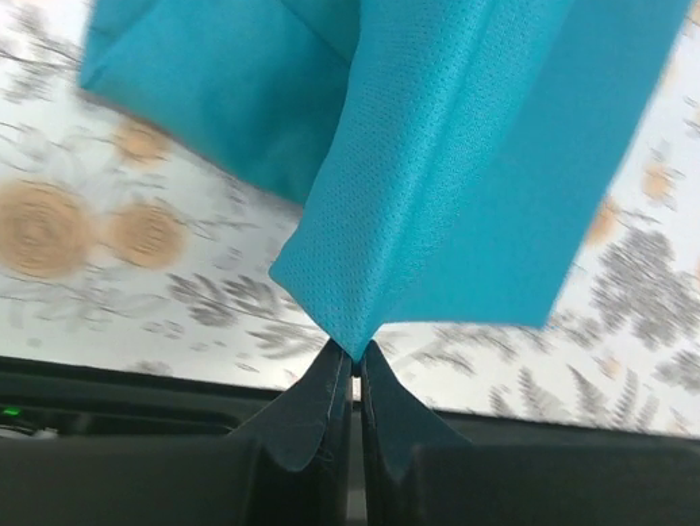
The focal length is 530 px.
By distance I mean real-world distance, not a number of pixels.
The estimated distance from pixel (7,217) to pixel (414,73) is 17.3 cm.
Pixel (414,73) has a depth from the camera of 12.6 cm.
Looking at pixel (7,217) and pixel (406,379), the camera sits closer to pixel (7,217).
The picture puts pixel (112,139) at a depth of 21.2 cm.
